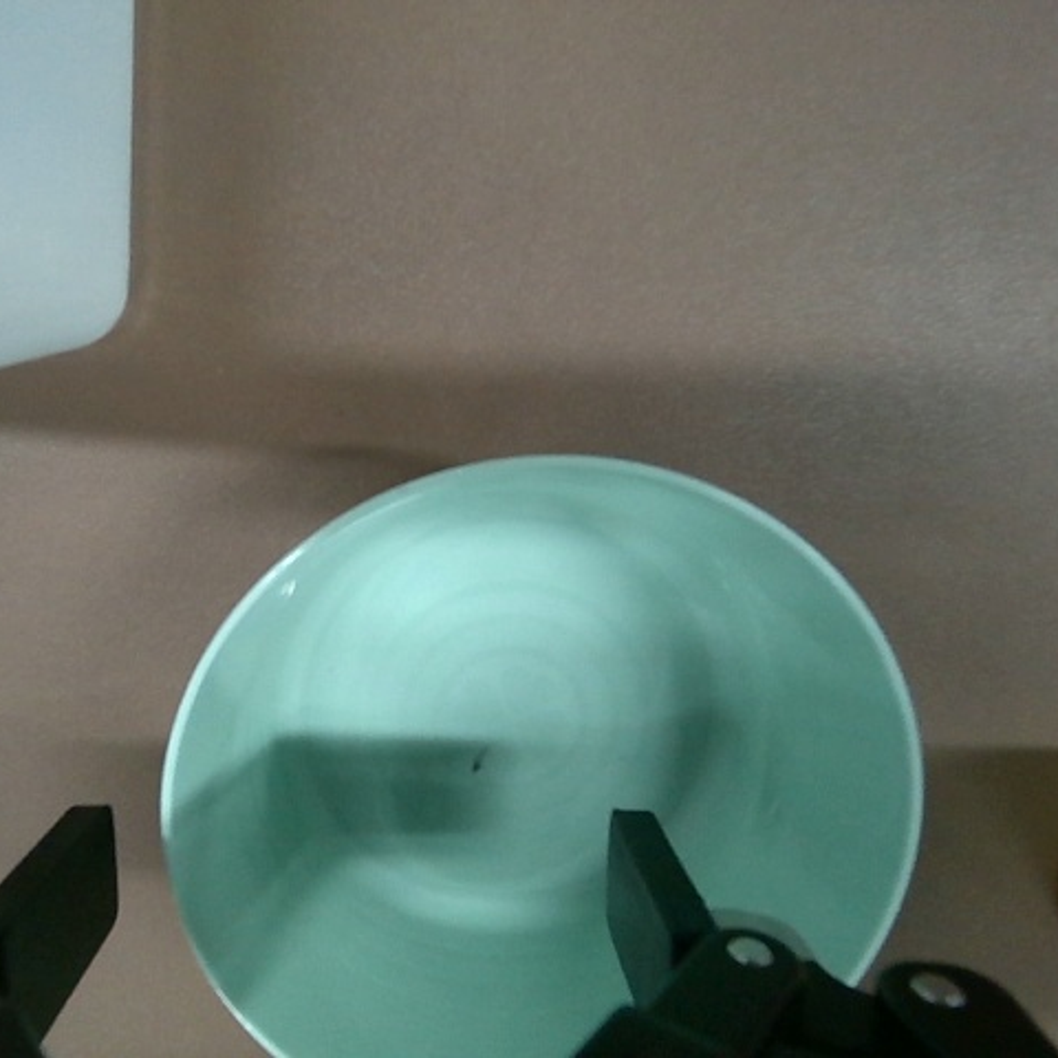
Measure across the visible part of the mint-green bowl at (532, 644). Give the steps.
Real span: about 11.9 cm
Edge pixels: (166, 851), (894, 661)
Apparent span = sqrt((894 - 166)^2 + (851 - 661)^2) = 752 px
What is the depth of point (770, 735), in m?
0.16
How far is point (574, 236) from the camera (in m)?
0.16
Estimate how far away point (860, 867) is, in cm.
14.0
